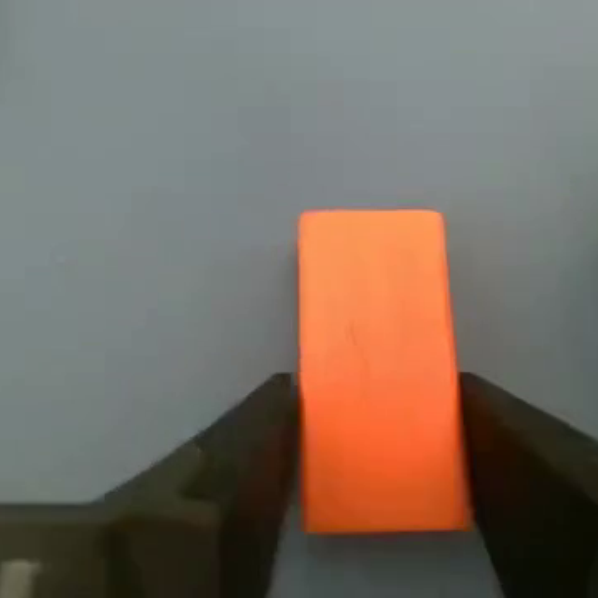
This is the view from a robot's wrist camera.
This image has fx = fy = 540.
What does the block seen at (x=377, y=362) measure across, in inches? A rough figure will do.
approximately 1 inch
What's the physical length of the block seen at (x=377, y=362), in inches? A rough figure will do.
approximately 2 inches
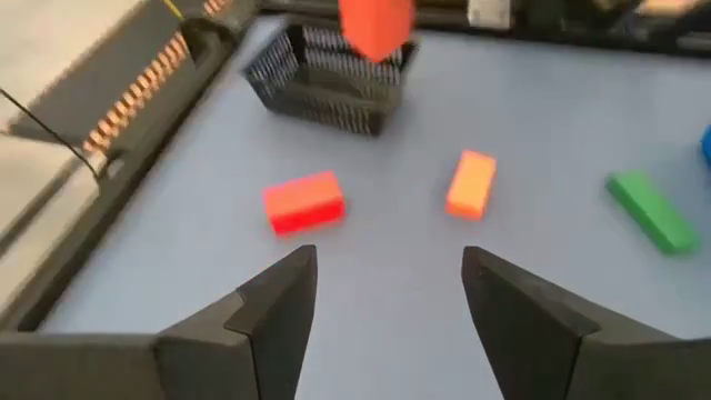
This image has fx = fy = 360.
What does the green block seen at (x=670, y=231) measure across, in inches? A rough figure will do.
approximately 1 inch
